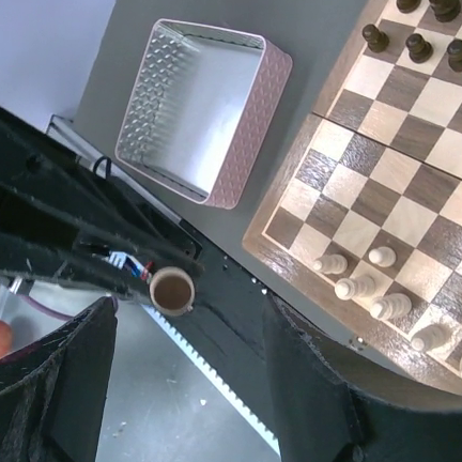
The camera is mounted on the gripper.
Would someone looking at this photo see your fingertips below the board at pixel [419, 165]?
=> Yes.
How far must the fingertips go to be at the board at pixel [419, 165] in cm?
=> ~25.6 centimeters.
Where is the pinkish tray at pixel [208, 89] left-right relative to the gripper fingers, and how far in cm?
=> Right by 1.4 centimeters.
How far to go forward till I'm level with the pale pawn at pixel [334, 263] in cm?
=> ~13.2 centimeters.
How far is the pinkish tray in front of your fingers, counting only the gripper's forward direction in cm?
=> ~38.2 centimeters.
